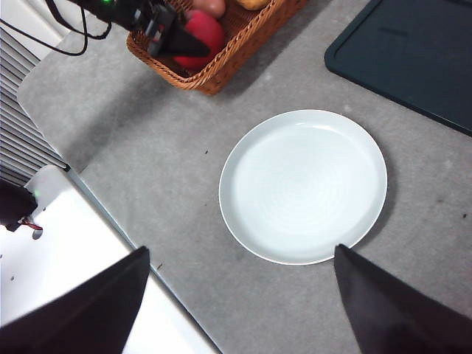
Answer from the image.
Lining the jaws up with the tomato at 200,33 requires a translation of 56 millimetres left and 89 millimetres up.
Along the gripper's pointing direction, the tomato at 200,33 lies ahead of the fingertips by 384 millimetres.
